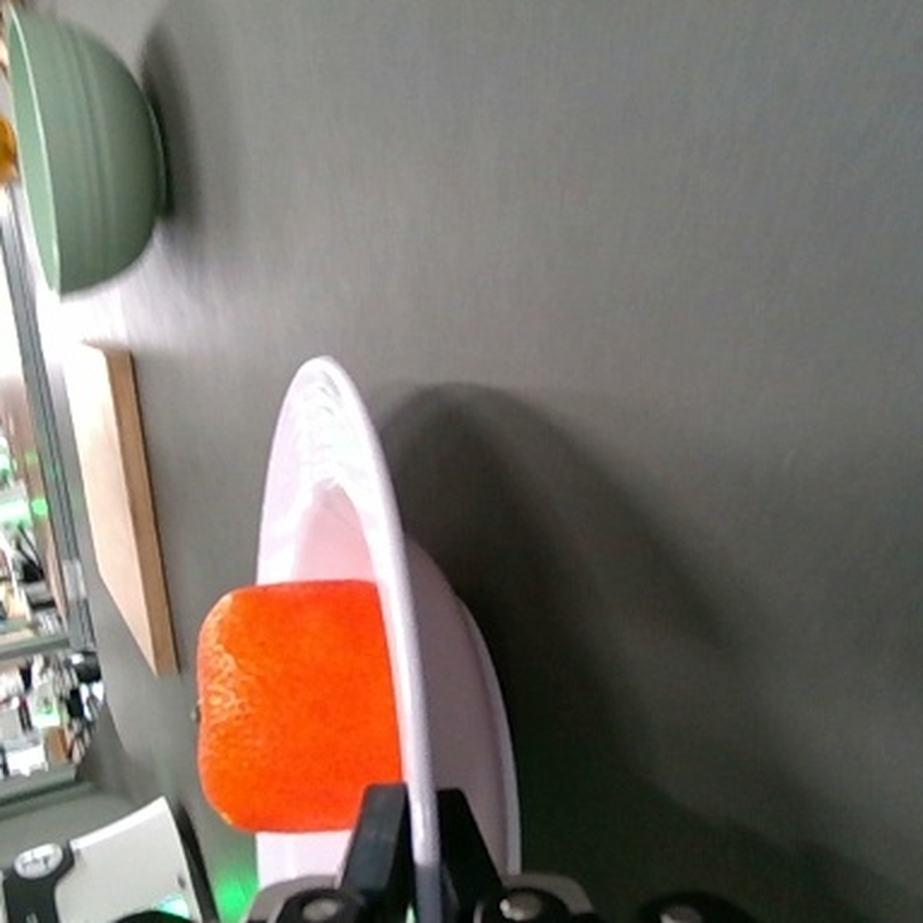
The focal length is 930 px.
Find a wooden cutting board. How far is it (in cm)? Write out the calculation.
Pixel: (104, 390)
Edge pixels: (95, 347), (146, 658)
Size in the image = sqrt((146 - 95)^2 + (658 - 347)^2) = 315 px
True size: about 23.3 cm
Distance = focal length * true size / size in the image = 930 * 23.3 / 315 = 68.8 cm
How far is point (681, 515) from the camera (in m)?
0.160
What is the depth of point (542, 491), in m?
0.197
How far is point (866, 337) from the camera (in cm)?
12.2
